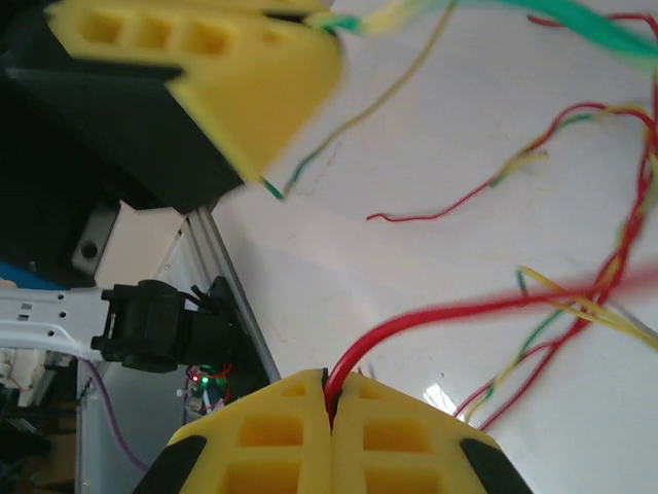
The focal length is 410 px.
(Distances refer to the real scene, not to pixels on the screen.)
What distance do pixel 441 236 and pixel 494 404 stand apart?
0.413 ft

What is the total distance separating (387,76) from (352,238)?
0.576 ft

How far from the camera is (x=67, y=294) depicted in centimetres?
38.3

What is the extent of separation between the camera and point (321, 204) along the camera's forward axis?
441 millimetres

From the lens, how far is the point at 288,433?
72 millimetres

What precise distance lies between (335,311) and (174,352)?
174mm

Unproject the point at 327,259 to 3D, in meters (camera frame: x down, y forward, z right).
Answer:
(0.013, 0.408, 0.000)

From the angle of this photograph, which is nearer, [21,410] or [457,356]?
[457,356]

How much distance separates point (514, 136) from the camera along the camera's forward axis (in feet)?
0.958

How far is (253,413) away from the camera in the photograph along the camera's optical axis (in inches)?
2.80

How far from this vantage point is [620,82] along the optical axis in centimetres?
24.9

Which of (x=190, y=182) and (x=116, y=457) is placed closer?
(x=190, y=182)

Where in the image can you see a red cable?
[451, 314]

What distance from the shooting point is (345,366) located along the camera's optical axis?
8.5 centimetres

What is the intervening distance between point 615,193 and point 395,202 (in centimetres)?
16.7

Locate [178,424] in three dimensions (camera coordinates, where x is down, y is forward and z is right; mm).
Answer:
(240, 544, -202)

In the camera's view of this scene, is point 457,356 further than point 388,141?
No

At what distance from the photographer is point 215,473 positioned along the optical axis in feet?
0.181
